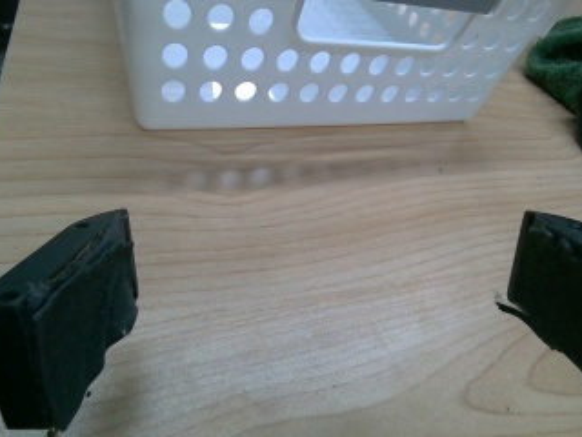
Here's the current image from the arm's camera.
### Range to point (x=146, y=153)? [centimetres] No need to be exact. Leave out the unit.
16

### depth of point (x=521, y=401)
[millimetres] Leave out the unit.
133

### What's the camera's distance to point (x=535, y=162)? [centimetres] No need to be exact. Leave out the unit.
23

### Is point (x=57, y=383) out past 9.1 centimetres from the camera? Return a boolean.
false

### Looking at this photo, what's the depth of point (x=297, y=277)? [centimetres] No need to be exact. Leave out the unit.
14

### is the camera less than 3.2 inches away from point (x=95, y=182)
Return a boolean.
false

